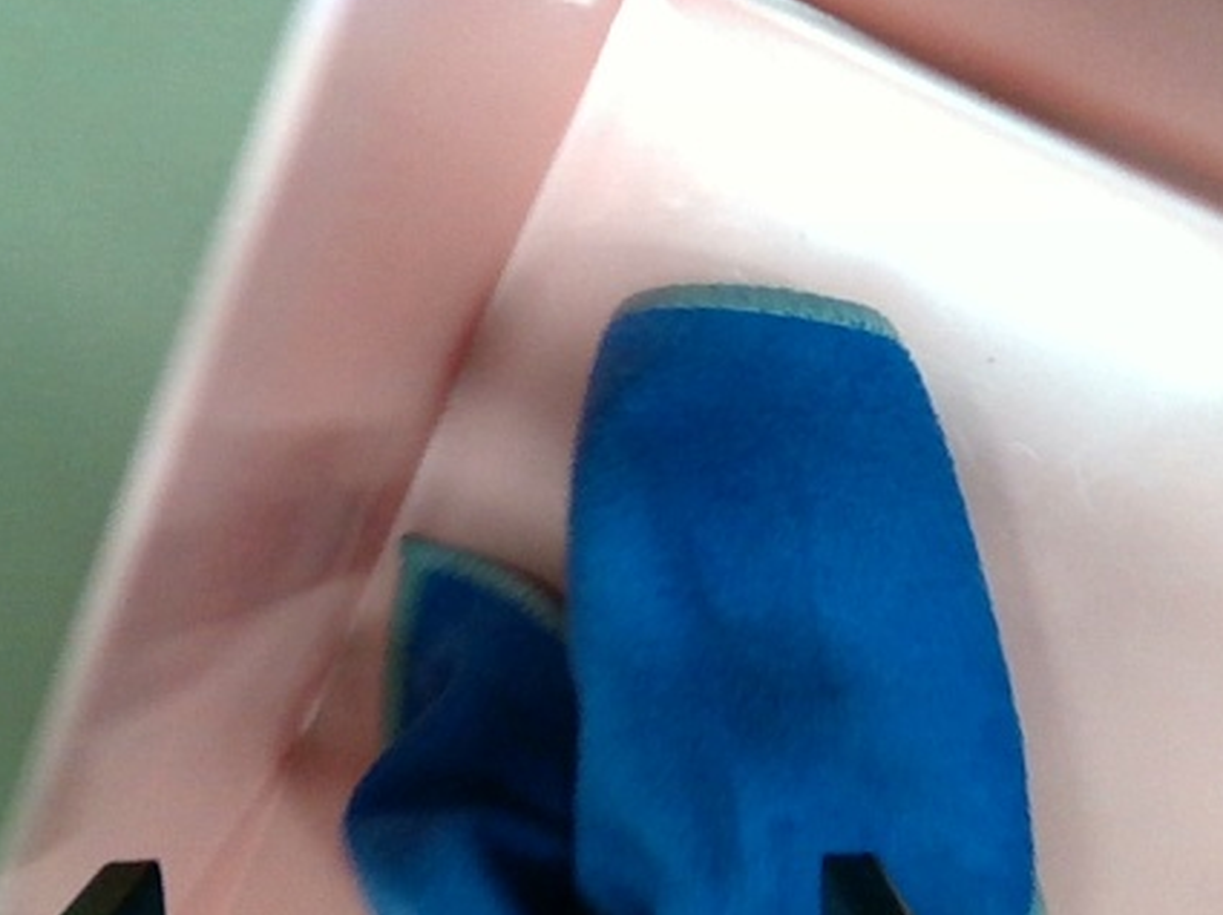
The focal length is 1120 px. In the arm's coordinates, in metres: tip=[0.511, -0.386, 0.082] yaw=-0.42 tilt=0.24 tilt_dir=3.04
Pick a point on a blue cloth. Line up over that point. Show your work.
Blue cloth: pixel (611, 792)
Where the gripper would land: (580, 709)
Error right in the image ≈ 0.012 m
Error up in the image ≈ -0.001 m
Image right, in the arm's axes = (cos(yaw), sin(yaw)) = (cos(-0.42), sin(-0.42)) = (0.913, -0.408)
Image up, in the arm's axes = (-sin(yaw), cos(yaw)) = (0.408, 0.913)
Move = error right · image right + error up · image up = 0.012 · (0.913, -0.408) + (-0.001) · (0.408, 0.913) = (0.011, -0.006) m
Target = tip + move = (0.511, -0.386) + (0.011, -0.006) = (0.522, -0.392) m
Length of the move = √(0.011² + (-0.006)²) = 0.013 m
Lined up already (within 0.02 m)? 0.013 < 0.02, so yes
